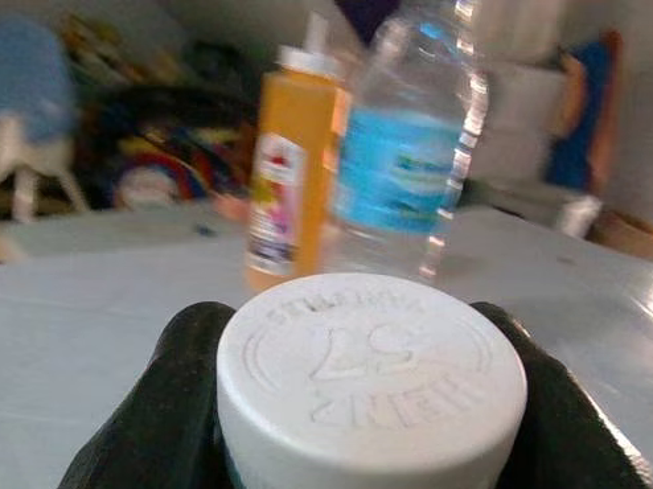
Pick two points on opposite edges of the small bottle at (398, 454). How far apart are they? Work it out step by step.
Actual size: about 3.1 cm
Edges: (227, 453), (506, 455)
Size in pixels = sqrt((506 - 227)^2 + (455 - 453)^2) = 279 px
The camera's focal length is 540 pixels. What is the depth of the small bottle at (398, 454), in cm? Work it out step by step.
Distance from the camera = focal length * actual size / size in pixels = 540 * 3.1 / 279 = 6.0 cm
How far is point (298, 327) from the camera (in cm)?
7.0
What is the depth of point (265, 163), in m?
0.34
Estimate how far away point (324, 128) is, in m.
0.33
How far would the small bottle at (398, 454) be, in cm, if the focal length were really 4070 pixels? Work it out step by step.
Distance from the camera = focal length * actual size / size in pixels = 4070 * 3.1 / 279 = 45.2 cm
